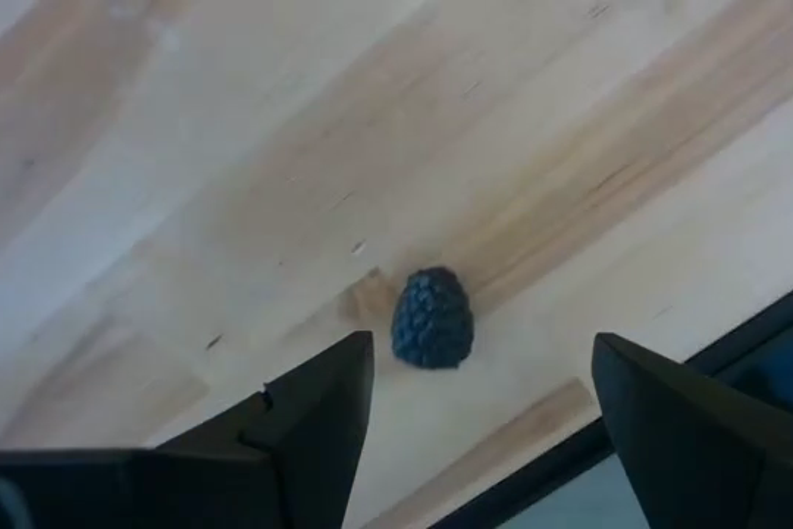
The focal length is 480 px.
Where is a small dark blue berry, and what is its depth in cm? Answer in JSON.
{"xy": [432, 318], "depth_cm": 12.1}
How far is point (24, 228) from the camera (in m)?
0.11
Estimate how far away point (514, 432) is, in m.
0.16
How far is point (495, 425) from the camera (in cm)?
16.0
